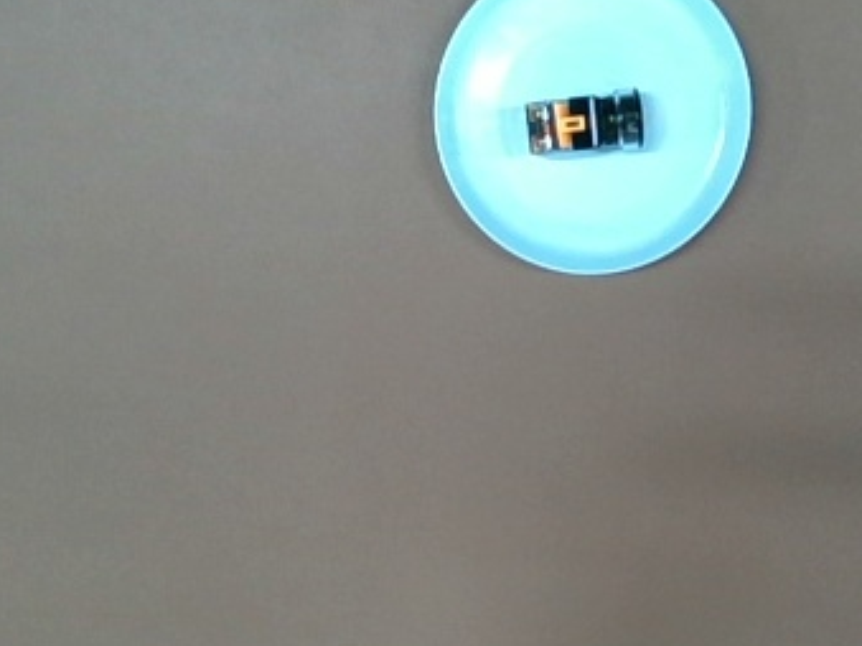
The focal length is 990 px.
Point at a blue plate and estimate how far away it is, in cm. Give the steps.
Pixel: (573, 24)
Edge pixels: (436, 111), (751, 111)
Apparent size = 751 - 436 = 315 px
Physical size ≈ 18.5 cm
Depth = focal length × physical size / apparent size = 990 × 18.5 / 315 = 58.1 cm
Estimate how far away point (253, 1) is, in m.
0.587
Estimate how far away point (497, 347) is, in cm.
63.0
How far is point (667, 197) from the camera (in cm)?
59.7
